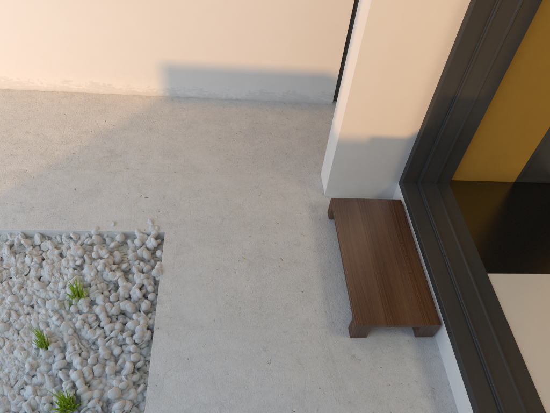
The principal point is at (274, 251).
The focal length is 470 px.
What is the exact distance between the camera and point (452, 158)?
2243 mm

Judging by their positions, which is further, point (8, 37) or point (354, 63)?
point (8, 37)

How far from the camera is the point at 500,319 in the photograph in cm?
188

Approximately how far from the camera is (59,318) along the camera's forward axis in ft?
6.10

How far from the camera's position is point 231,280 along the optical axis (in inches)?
80.5

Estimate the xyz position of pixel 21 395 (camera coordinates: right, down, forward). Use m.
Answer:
(-0.90, 0.51, 1.68)

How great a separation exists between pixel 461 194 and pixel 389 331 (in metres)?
0.84

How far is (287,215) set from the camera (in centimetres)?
232

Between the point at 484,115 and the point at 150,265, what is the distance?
5.32 ft

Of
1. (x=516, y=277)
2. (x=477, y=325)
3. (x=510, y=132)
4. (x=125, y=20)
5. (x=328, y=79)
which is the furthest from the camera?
(x=328, y=79)

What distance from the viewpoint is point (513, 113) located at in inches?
82.8

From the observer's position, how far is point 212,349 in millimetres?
1832

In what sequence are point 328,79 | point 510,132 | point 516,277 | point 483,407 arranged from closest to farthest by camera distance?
point 483,407 → point 516,277 → point 510,132 → point 328,79

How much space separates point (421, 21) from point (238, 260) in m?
1.19

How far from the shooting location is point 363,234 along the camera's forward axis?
2.15 m

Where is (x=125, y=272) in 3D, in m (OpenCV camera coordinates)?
(-0.66, 0.09, 2.09)

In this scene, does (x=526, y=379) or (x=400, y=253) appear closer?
(x=526, y=379)

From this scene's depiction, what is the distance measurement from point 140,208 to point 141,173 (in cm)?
25

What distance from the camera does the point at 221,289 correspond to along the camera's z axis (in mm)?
2012

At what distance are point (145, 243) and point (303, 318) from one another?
0.80 m

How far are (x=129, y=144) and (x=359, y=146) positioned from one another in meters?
1.22

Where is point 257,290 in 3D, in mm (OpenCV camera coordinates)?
(-75, 165, 2027)
